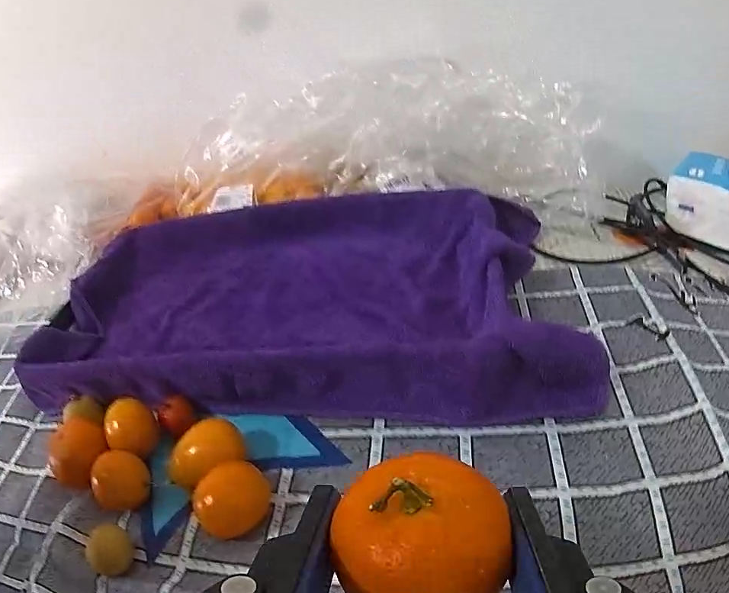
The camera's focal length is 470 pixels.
Is the spot at (232,301) more than 66 centimetres from where the picture was taken? (Y/N)

N

Is the spot at (347,541) more than 20 centimetres from where the picture was taken? (Y/N)

N

Is the spot at (566,193) more than 100 centimetres from where the picture was taken? (Y/N)

N

Is the spot at (171,34) more than 40 centimetres from where the picture was taken? (Y/N)

Y

